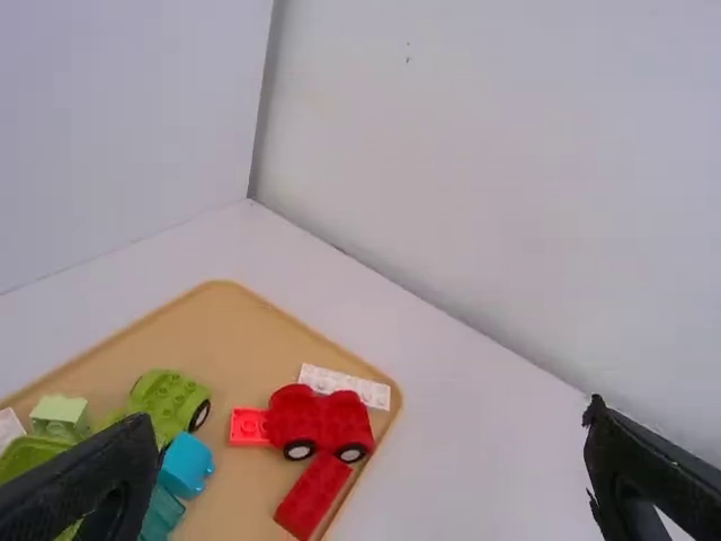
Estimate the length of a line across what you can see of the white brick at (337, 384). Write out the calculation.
Physical span ≈ 9.7 cm
Edge pixels: (298, 374), (390, 399)
Span in pixels = √((390 - 298)² + (399 - 374)²) = 95 px
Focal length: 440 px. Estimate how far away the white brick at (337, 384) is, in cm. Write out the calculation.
Distance = focal length × physical span / span in pixels = 440 × 9.7 / 95 = 44.9 cm
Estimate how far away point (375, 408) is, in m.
0.445
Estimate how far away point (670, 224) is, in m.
0.473
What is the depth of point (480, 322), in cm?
63.0
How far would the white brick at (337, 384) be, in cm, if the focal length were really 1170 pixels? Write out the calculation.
Distance = focal length × physical span / span in pixels = 1170 × 9.7 / 95 = 119.5 cm
